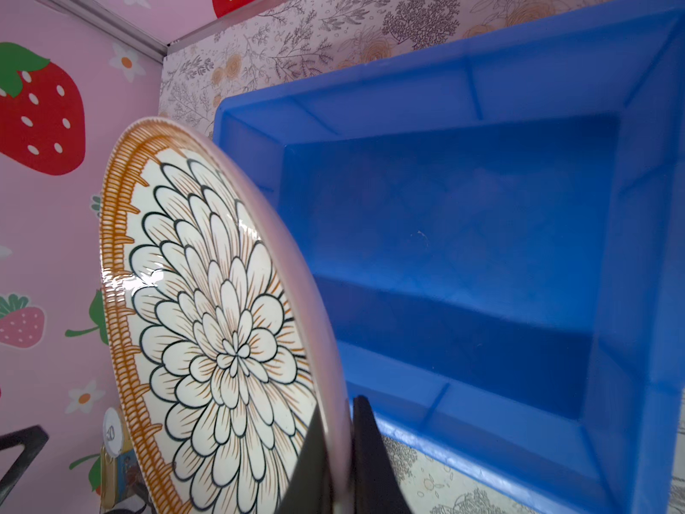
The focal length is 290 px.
Judging from the image, how far is the surface at (x=662, y=485) from the surface at (x=211, y=71) (inches)? -> Roughly 25.3 inches.
Depth check: which is nearer the camera, the surface at (x=662, y=485) or the surface at (x=568, y=246)? -> The surface at (x=662, y=485).
The surface at (x=683, y=57) closer than 10 inches to the lens? Return a boolean. -> True
I'd like the distance from the camera to the surface at (x=246, y=150). In inches, please. -> Roughly 13.2 inches.
